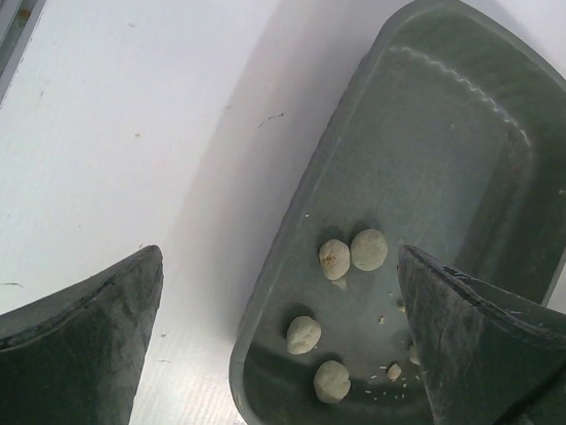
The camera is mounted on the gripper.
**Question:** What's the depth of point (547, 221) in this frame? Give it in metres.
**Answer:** 0.380

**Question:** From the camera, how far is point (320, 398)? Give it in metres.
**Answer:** 0.346

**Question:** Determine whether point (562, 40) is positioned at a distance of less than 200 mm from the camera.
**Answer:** no

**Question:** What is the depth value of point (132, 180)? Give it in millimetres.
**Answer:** 291

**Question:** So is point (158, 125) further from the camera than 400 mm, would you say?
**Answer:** no

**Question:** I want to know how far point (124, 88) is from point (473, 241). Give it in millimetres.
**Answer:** 345

